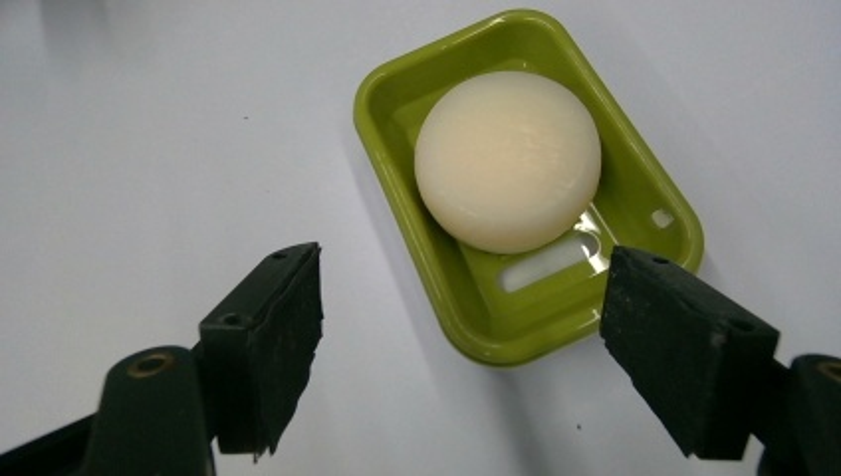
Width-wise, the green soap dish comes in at 9.2 cm.
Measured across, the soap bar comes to 6.4 cm.
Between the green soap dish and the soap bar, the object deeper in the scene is the green soap dish.
